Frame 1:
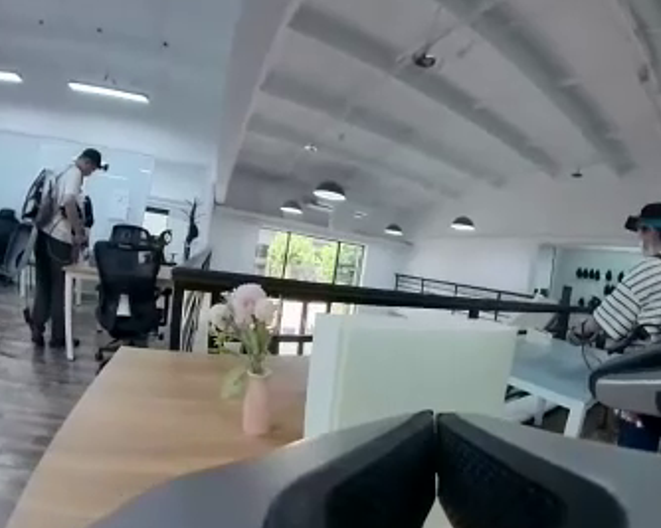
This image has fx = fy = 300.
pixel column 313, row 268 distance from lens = 6.6 m
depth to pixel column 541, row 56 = 2.3 m
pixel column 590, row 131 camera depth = 3.0 m
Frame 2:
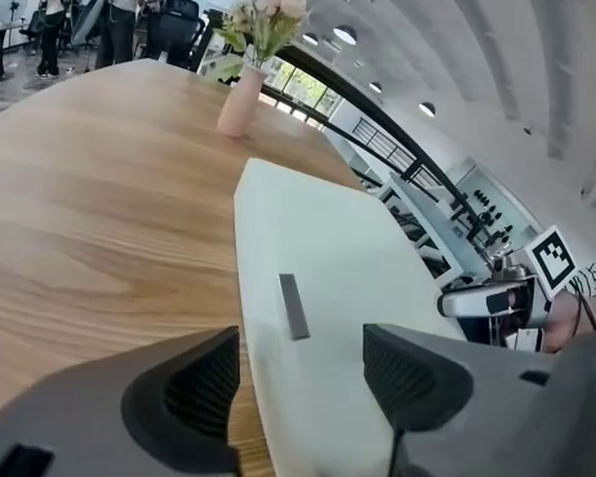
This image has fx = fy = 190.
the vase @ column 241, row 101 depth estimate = 0.3 m
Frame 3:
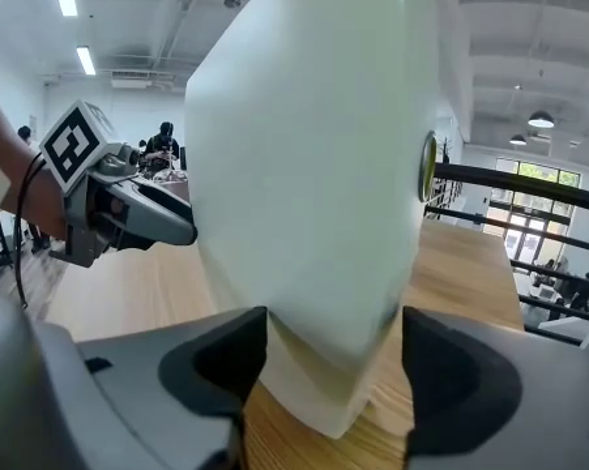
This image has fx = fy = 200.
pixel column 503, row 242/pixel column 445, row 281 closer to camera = pixel column 445, row 281
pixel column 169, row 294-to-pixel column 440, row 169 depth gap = 0.4 m
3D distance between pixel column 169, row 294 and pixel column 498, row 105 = 7.4 m
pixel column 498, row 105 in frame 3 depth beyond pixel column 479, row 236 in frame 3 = 2.4 m
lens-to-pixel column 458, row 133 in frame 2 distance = 4.2 m
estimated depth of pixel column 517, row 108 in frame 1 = 3.4 m
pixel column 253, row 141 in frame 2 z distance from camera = 0.4 m
